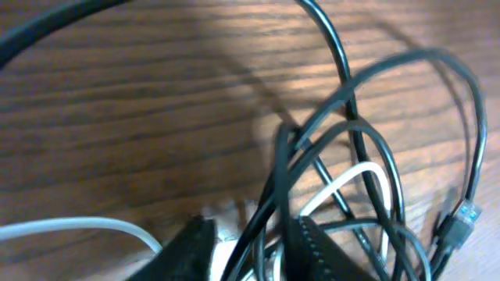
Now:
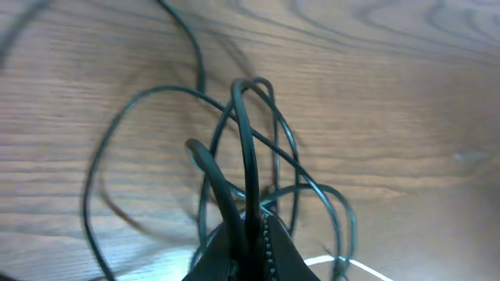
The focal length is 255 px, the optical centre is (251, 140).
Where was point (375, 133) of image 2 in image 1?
[457, 55]
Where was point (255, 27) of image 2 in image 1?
out of view
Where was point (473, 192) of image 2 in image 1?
out of view
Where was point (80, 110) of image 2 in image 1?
out of view
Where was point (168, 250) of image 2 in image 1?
out of view
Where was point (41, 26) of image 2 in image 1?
out of view
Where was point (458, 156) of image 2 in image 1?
out of view
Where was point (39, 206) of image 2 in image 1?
out of view
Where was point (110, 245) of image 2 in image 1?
out of view
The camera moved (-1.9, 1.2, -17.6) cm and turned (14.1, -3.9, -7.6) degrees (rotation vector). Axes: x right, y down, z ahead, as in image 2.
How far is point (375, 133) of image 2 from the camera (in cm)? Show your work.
Same point in image 1: (457, 55)
Lens distortion: small
Corrected for the turn = (457, 55) rotated by (-14.1, 3.9, 7.6) degrees = (484, 147)
Shift in x = 484 - 375 = 109 px
Pixels from centre = 484 - 251 = 233 px
Depth = (focal length * move right - pixels from centre * move ahead) / shift = (255 * (-1.9) - 233 * (-17.6)) / 109 = (-484.5 - (-4100.8)) / 109 = 3616.3 / 109 = 33.2 cm
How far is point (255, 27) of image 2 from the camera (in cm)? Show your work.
Same point in image 1: out of view, so can't triangulate
Depth ≈ 28.7 cm
